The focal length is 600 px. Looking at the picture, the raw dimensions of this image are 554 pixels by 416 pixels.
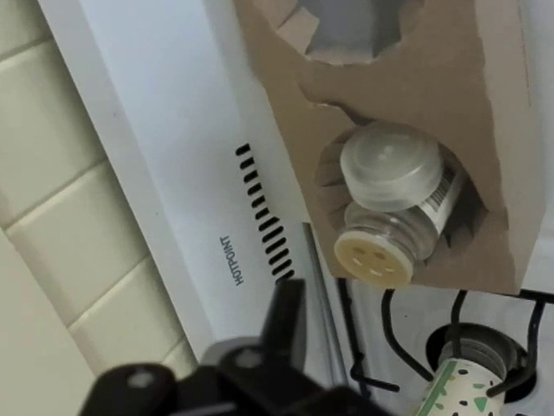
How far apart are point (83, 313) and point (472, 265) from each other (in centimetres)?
27.8

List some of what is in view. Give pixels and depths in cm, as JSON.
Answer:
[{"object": "small bottle", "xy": [405, 234], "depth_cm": 26.3}, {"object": "cardboard box", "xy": [445, 89], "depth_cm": 23.4}]

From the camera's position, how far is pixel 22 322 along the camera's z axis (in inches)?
14.58

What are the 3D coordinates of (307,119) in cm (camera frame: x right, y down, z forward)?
(1.5, -4.1, 27.8)

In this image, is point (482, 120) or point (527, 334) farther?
point (527, 334)

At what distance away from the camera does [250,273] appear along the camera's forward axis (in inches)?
18.32

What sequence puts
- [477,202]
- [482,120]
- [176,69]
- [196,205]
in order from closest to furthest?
1. [482,120]
2. [477,202]
3. [176,69]
4. [196,205]

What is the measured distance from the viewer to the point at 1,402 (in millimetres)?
360

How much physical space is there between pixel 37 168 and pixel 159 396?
325 millimetres

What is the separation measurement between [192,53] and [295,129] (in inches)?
5.26

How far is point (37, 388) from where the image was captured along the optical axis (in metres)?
0.38

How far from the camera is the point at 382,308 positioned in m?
0.47

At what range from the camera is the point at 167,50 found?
0.38 metres

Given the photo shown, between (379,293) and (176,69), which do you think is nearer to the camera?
(176,69)

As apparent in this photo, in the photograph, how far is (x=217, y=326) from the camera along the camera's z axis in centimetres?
46.2

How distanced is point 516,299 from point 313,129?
0.24 metres

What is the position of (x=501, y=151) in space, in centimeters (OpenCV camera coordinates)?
(9.4, -2.4, 24.3)

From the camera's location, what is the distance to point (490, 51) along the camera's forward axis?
224 millimetres
